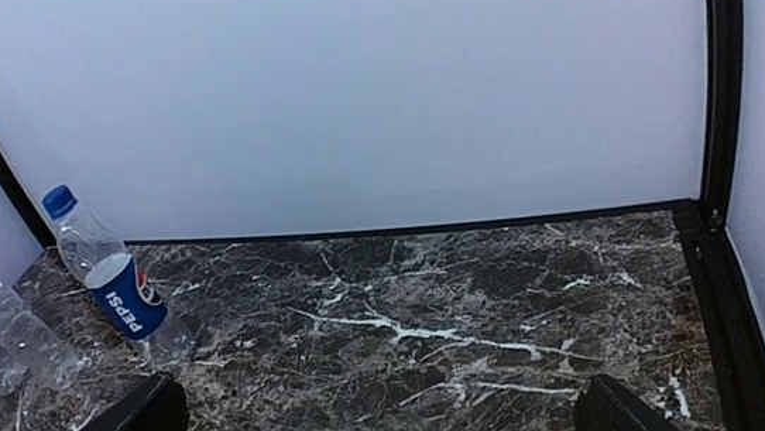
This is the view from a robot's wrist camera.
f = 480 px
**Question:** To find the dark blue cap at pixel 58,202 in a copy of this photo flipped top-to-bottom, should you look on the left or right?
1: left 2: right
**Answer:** 1

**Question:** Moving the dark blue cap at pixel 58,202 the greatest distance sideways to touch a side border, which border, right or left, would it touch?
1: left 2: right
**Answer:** 2

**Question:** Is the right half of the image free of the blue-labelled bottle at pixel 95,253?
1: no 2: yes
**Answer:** 2

